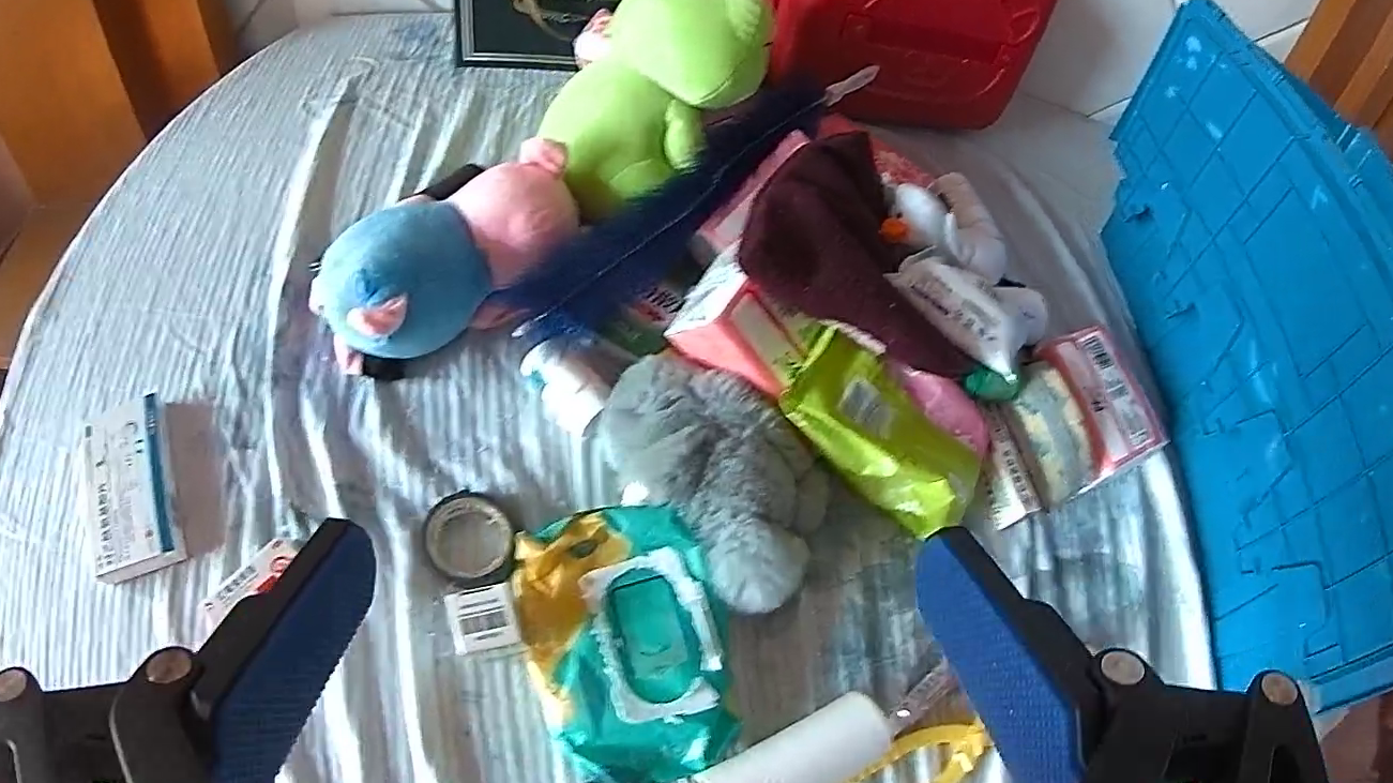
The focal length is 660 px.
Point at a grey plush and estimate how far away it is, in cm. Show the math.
Pixel: (685, 433)
Opposite edges: (636, 363), (804, 570)
Span in the image = √((804 − 636)² + (570 − 363)²) = 267 px
Physical span ≈ 14.9 cm
Depth = focal length × physical span ÷ span in the image = 660 × 14.9 ÷ 267 = 36.8 cm
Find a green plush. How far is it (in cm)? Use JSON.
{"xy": [692, 35], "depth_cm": 39.9}
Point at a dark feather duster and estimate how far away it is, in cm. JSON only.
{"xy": [626, 254], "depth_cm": 41.9}
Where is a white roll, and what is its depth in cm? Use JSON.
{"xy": [829, 747], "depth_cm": 27.9}
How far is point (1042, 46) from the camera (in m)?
0.69
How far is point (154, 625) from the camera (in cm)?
29.5
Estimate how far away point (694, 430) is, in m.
0.35
